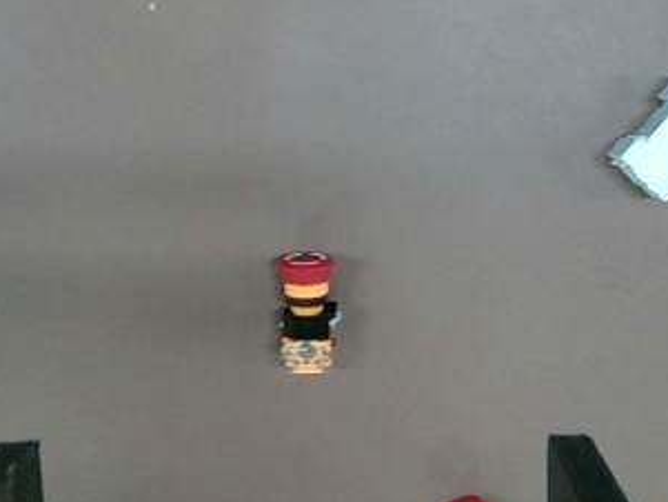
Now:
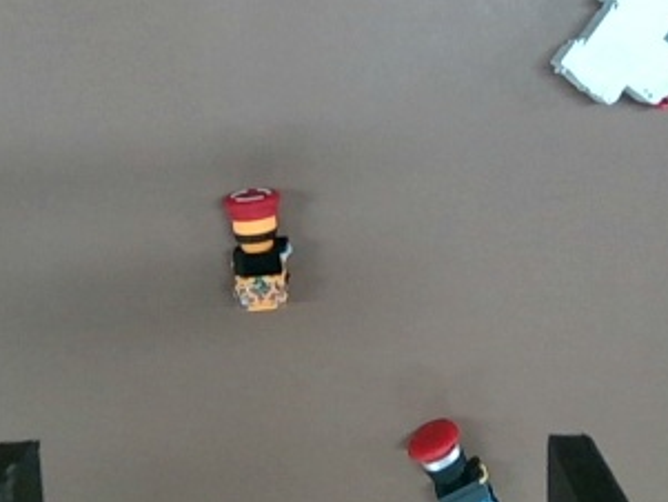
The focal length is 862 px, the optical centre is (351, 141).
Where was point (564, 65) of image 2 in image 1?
[624, 159]
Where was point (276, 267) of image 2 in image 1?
[324, 332]
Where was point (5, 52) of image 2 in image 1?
[77, 97]
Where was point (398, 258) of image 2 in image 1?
[443, 333]
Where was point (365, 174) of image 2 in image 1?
[418, 247]
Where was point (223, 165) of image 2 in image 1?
[279, 226]
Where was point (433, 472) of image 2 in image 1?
out of view
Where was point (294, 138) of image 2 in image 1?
[352, 206]
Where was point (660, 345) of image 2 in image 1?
out of view
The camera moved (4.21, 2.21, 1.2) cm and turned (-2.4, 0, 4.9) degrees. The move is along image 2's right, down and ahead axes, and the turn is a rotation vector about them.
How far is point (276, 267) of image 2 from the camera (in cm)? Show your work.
Match in image 1: (324, 332)
Lens distortion: small
With the camera's turn undone = (324, 332) rotated by (2.4, 0, -4.9) degrees = (339, 296)
Disparity in x = 339 - 276 = 63 px
Pixels from centre = 339 - 351 = -12 px
Depth = (focal length * move right - pixels from centre * move ahead) / disparity = (862 * 4.21 - (-12) * 1.2) / 63 = (3629.02 - (-14.4)) / 63 = 3643.42 / 63 = 57.8 cm
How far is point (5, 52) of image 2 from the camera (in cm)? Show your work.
Match in image 1: (77, 97)
Lens distortion: small
With the camera's turn undone = (77, 97) rotated by (2.4, 0, -4.9) degrees = (72, 84)
Disparity in x = 72 - 5 = 67 px
Pixels from centre = 72 - 351 = -279 px
Depth = (focal length * move right - pixels from centre * move ahead) / disparity = (862 * 4.21 - (-279) * 1.2) / 67 = (3629.02 - (-334.8)) / 67 = 3963.82 / 67 = 59.2 cm
